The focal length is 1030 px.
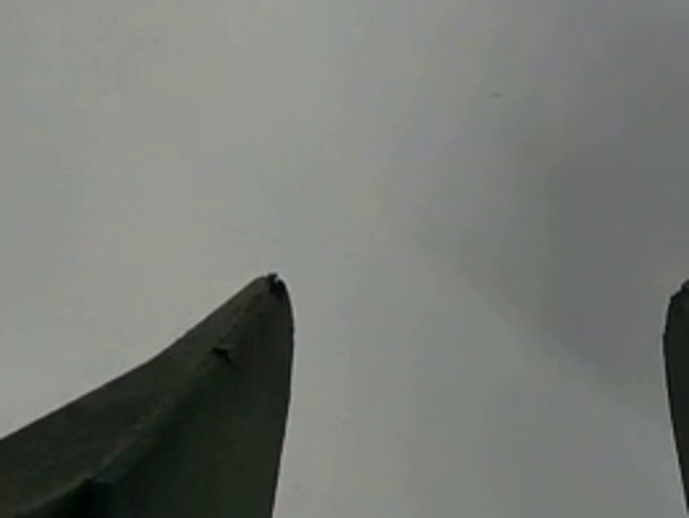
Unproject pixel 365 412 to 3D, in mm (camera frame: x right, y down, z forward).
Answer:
(7, 44, 309)

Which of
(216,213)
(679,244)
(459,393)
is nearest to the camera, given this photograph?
(679,244)

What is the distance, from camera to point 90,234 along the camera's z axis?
14.19 inches

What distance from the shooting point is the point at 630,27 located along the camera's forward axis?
0.784ft

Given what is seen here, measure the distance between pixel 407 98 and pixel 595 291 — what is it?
7.3 centimetres

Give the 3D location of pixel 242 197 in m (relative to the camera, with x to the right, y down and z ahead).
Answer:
(-0.030, -0.019, 0.319)

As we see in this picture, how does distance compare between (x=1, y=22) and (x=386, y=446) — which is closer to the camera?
(x=386, y=446)

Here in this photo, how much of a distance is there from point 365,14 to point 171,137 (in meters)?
0.082

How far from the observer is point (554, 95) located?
254mm

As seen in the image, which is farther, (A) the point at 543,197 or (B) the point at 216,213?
(B) the point at 216,213

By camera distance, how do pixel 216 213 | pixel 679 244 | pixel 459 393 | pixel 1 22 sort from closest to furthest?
pixel 679 244 < pixel 459 393 < pixel 216 213 < pixel 1 22

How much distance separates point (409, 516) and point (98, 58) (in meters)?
0.174

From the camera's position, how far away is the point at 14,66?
0.367m

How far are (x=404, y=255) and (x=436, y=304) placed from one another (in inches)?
0.64

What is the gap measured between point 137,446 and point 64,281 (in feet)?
0.952

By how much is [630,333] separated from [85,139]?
193mm

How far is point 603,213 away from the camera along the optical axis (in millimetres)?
253

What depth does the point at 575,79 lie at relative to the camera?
0.820 feet

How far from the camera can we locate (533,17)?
253 mm

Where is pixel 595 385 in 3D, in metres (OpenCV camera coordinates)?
(0.065, 0.033, 0.264)

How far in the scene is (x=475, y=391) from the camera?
28.5 cm

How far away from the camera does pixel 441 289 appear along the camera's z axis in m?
0.285

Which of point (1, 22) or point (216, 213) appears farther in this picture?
point (1, 22)
